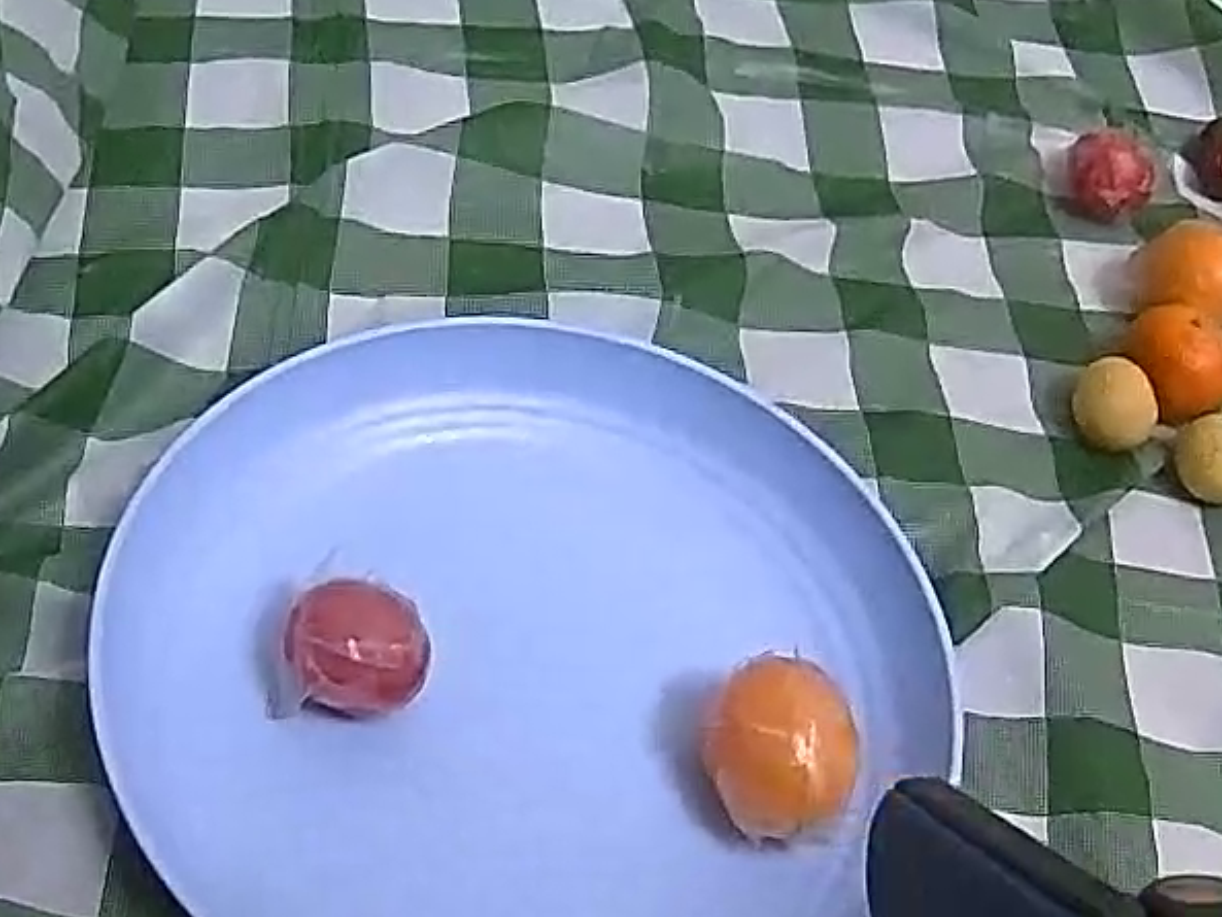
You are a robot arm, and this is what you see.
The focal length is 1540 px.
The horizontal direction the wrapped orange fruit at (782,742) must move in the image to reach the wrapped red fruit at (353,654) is left.
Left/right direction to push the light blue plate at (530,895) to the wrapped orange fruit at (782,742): right.
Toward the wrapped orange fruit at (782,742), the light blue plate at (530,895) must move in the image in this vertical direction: up.
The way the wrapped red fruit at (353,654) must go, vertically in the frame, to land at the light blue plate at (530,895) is down.
